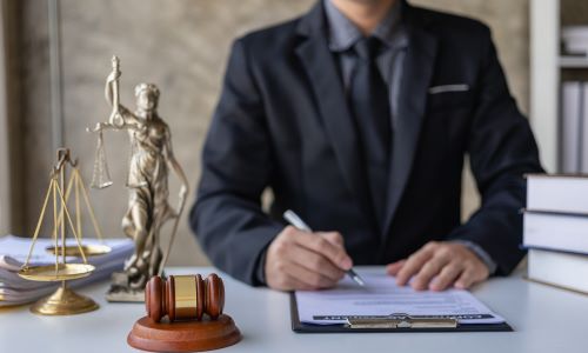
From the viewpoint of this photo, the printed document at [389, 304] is 124.7 centimetres away.
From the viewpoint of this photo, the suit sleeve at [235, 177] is 171.2 centimetres away.
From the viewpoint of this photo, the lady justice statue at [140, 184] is 123.9 centimetres away.
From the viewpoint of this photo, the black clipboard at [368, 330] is 113.2 centimetres away.
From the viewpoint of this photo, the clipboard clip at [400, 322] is 114.1 centimetres away.
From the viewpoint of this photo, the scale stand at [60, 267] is 120.0 centimetres away.
